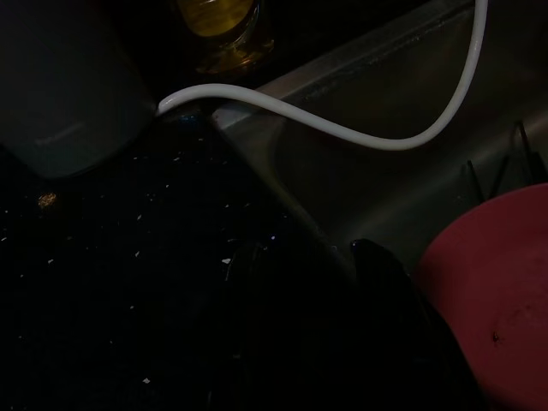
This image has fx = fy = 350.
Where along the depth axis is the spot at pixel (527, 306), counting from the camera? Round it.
Around 24 cm.
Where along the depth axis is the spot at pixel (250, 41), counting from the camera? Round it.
Around 31 cm.
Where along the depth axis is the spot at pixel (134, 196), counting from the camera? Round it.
Around 21 cm.
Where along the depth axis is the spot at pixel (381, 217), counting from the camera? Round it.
Around 41 cm.
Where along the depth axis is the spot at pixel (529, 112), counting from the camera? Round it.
Around 46 cm.
